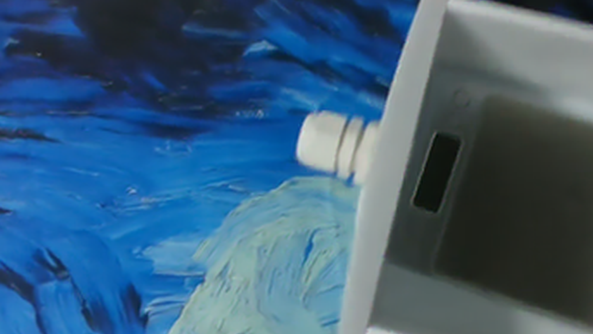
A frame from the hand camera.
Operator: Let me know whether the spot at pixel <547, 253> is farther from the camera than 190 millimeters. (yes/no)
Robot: yes
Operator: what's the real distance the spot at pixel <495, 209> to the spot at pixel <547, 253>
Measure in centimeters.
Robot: 3.4 centimeters
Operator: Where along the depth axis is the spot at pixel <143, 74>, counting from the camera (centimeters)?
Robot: 52.4 centimeters
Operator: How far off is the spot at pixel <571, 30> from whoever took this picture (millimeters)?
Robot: 324 millimeters
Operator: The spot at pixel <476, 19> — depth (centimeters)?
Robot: 33.6 centimeters
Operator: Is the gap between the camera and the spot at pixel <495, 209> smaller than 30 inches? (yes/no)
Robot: yes
